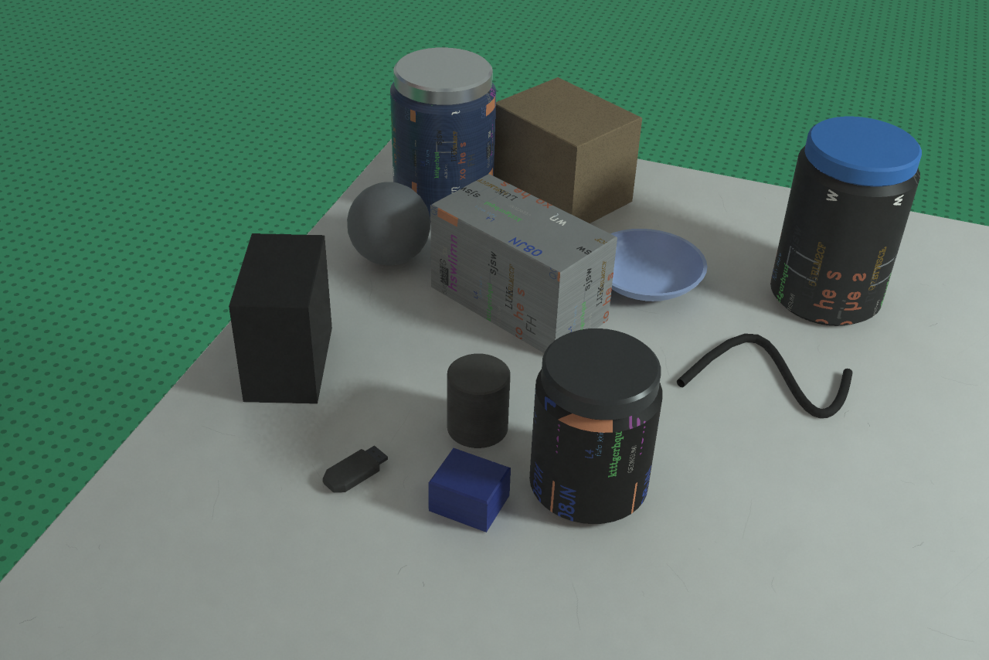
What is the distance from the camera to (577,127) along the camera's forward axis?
0.929 metres

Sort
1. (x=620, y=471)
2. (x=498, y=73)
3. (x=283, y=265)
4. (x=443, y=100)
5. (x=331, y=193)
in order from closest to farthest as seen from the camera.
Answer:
(x=620, y=471) < (x=283, y=265) < (x=443, y=100) < (x=331, y=193) < (x=498, y=73)

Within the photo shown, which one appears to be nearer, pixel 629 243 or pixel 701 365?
pixel 701 365

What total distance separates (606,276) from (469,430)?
0.558 ft

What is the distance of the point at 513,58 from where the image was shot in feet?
10.602

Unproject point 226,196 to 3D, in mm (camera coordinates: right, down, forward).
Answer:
(-620, -309, 2605)

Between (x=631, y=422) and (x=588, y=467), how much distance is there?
3.9cm

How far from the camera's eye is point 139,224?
2504 millimetres

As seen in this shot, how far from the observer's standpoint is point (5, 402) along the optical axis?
203.7 centimetres

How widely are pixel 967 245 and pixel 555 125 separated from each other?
367 mm

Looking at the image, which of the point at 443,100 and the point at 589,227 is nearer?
the point at 589,227

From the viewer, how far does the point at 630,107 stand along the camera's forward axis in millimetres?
3013

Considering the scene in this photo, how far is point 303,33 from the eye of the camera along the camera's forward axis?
130.97 inches

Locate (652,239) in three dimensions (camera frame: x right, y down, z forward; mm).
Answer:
(130, -74, 926)

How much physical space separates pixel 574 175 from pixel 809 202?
0.197 m

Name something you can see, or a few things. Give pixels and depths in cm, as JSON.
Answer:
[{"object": "plug", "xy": [354, 470], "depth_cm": 71.9}, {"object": "jar", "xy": [845, 219], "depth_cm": 80.1}]

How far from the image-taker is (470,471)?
695 millimetres

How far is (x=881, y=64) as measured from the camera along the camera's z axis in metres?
3.265
